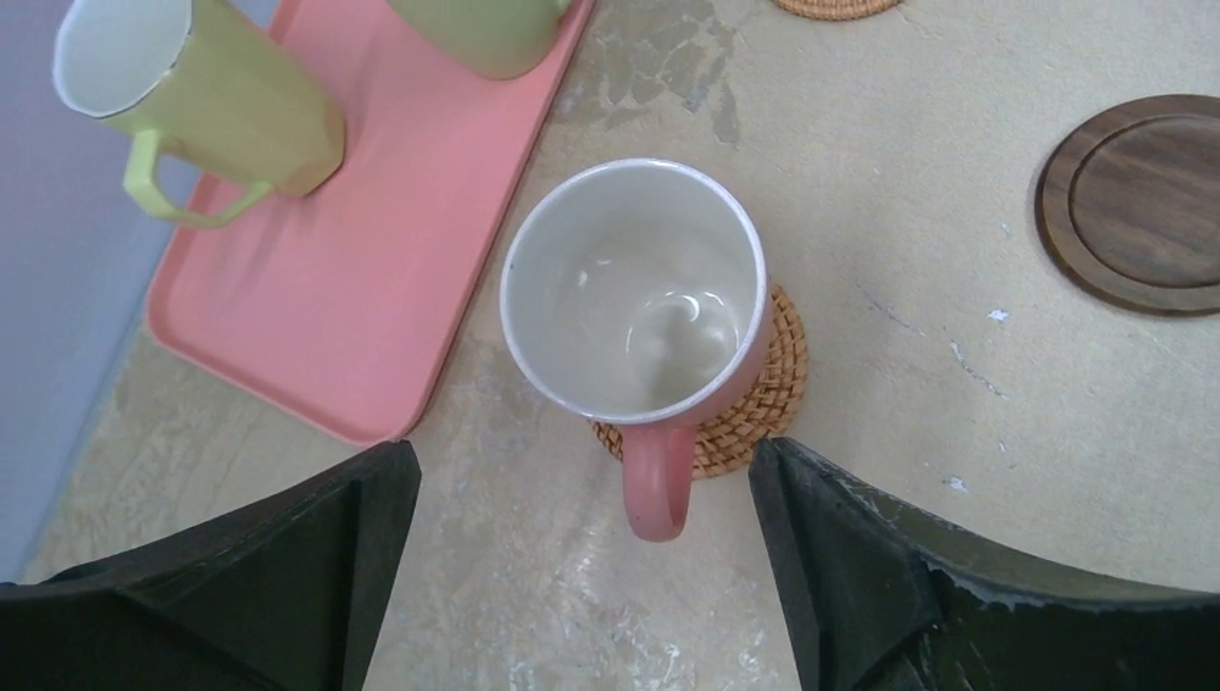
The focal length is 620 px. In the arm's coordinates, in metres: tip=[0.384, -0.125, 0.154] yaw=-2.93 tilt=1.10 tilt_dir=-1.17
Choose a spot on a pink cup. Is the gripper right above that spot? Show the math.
Pink cup: at (633, 284)
Going straight down, the gripper lands at: (638, 465)
Gap right in the picture ≈ -0.021 m
Gap up in the picture ≈ 0.081 m
Picture right, in the arm's axes = (cos(yaw), sin(yaw)) = (cos(-2.93), sin(-2.93)) = (-0.978, -0.210)
Picture up, in the arm's axes = (-sin(yaw), cos(yaw)) = (0.210, -0.978)
Move = gap right * picture right + gap up * picture up = -0.021 * (-0.978, -0.210) + 0.081 * (0.210, -0.978) = (0.038, -0.075) m
New position = tip + move = (0.384, -0.125) + (0.038, -0.075) = (0.422, -0.200) m
Distance to move = sqrt(0.038^2 + (-0.075)^2) = 0.084 m
Lined up (within 0.02 m)? 0.084 >= 0.02, so no
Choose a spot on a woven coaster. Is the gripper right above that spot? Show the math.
Woven coaster: at (760, 416)
Going straight down, the gripper lands at: (638, 465)
Gap right in the picture ≈ 0.026 m
Gap up in the picture ≈ 0.025 m
Picture right, in the arm's axes = (cos(yaw), sin(yaw)) = (cos(-2.93), sin(-2.93)) = (-0.978, -0.210)
Picture up, in the arm's axes = (-sin(yaw), cos(yaw)) = (0.210, -0.978)
Move = gap right * picture right + gap up * picture up = 0.026 * (-0.978, -0.210) + 0.025 * (0.210, -0.978) = (-0.020, -0.030) m
New position = tip + move = (0.384, -0.125) + (-0.020, -0.030) = (0.364, -0.155) m
Distance to move = sqrt((-0.020)^2 + (-0.030)^2) = 0.036 m
Lined up (within 0.02 m)? 0.036 >= 0.02, so no
